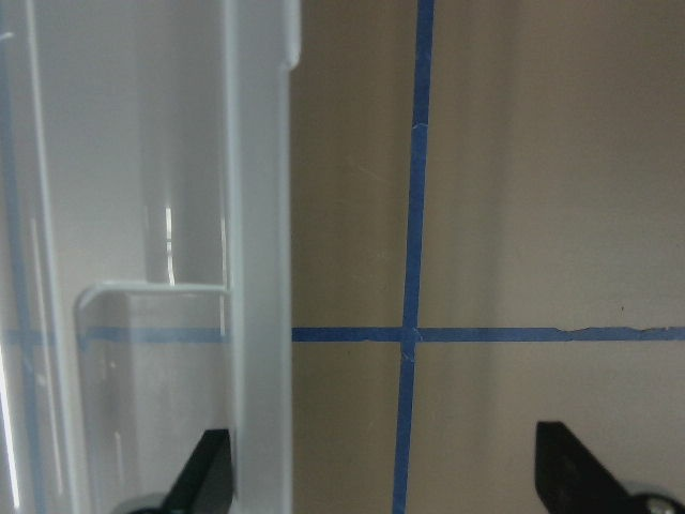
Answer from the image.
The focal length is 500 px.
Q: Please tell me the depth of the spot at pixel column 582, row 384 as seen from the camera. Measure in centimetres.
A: 35.6 centimetres.
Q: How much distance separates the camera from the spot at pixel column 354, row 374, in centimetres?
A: 34.0 centimetres.
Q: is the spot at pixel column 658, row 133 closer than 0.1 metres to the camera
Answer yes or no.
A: No.
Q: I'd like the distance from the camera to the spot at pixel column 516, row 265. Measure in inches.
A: 13.2 inches.
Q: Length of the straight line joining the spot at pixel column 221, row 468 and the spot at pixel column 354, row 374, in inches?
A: 8.4 inches.
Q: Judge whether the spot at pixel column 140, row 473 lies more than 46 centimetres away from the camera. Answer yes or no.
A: No.
